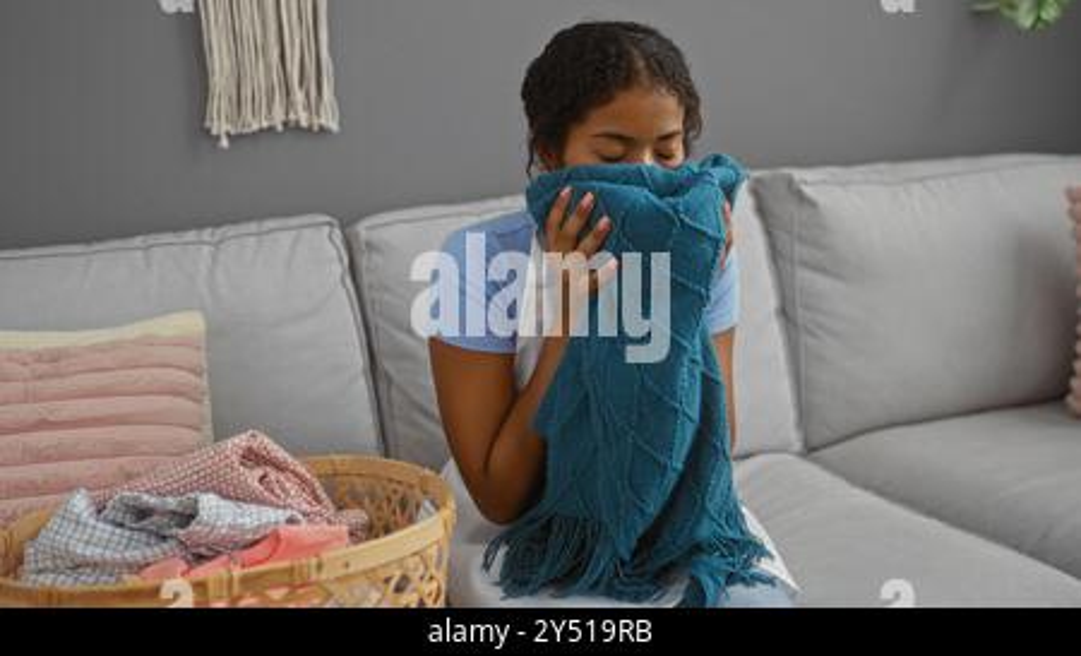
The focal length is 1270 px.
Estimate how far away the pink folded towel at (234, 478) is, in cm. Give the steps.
Opposite edges: (105, 488), (367, 526)
True size ≈ 26.9 cm
Size in pixels = √((367 - 105)² + (526 - 488)²) = 265 px
Distance from the camera = focal length × true size / size in pixels = 1270 × 26.9 / 265 = 128.9 cm
